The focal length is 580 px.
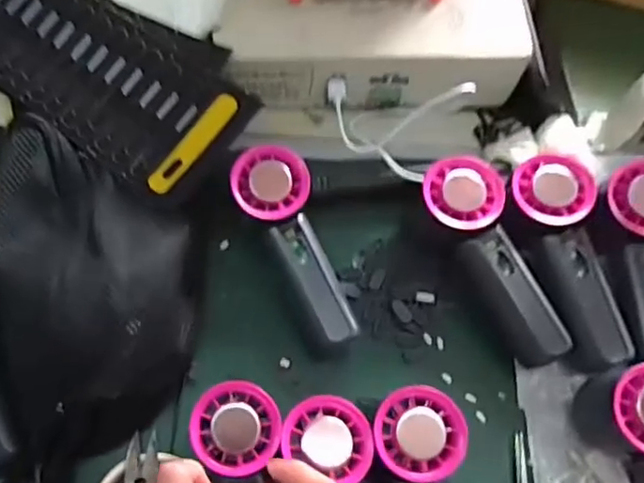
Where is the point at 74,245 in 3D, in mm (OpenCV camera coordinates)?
(-177, 3, 393)

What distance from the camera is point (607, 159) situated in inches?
21.06

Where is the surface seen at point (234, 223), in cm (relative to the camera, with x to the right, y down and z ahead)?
(-7.2, -1.3, 46.3)

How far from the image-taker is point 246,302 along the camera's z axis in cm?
45.0

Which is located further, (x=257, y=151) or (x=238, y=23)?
(x=238, y=23)

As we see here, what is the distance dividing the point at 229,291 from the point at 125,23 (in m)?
0.235

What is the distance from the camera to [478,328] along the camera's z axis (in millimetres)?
454

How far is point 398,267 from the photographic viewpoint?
0.469 meters

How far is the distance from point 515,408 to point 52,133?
15.84 inches

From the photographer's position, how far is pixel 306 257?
429 millimetres

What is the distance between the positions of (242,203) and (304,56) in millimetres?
143

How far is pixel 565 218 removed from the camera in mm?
448

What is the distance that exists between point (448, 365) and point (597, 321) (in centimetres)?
10.4

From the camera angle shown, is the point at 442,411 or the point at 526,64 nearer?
the point at 442,411

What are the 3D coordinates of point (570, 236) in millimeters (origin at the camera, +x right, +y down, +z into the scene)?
(173, 0, 456)

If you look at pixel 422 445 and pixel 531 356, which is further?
pixel 531 356

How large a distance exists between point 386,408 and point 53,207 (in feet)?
0.906

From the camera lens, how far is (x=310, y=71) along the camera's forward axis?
1.636ft

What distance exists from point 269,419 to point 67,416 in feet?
0.448

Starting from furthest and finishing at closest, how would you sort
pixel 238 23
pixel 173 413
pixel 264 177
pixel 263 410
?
pixel 238 23, pixel 264 177, pixel 173 413, pixel 263 410

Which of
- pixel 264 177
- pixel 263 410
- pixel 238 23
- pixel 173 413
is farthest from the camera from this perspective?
pixel 238 23

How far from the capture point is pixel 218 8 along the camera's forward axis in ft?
1.564

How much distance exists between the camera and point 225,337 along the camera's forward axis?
43.3 centimetres
